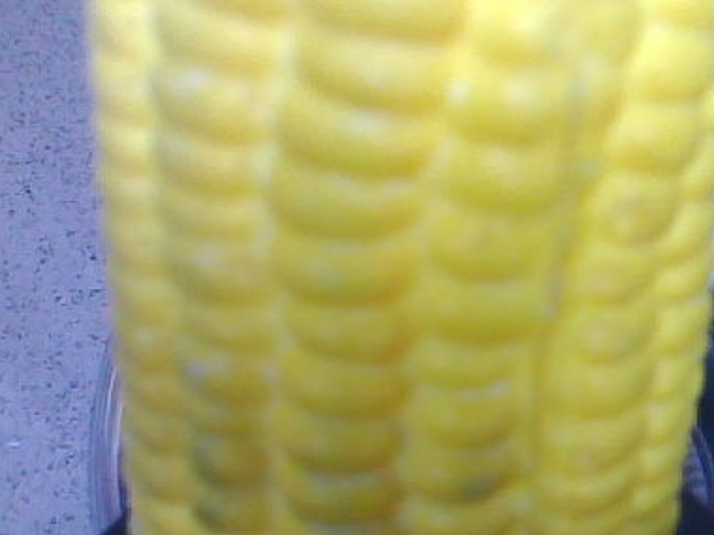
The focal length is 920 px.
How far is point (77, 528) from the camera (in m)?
0.352
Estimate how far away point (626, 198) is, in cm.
6.8
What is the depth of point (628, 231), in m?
0.069
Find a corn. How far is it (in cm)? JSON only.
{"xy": [416, 91], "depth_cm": 6.0}
